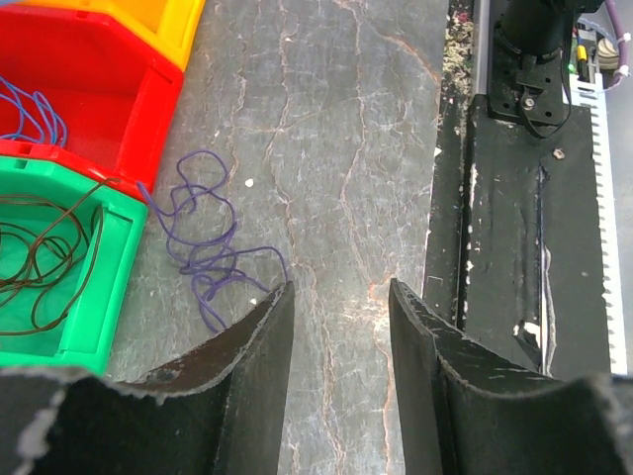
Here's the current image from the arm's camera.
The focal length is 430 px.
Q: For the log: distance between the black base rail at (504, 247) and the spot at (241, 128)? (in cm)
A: Close to 24.3 cm.
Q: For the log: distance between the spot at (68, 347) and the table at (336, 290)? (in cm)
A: Close to 17.5 cm.
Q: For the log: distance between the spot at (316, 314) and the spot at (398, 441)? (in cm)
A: Close to 10.4 cm.
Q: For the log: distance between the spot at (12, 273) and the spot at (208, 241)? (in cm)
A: Close to 13.8 cm.
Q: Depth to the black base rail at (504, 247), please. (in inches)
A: The depth is 13.3 in.
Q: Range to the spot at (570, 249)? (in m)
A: 0.335 m, roughly.
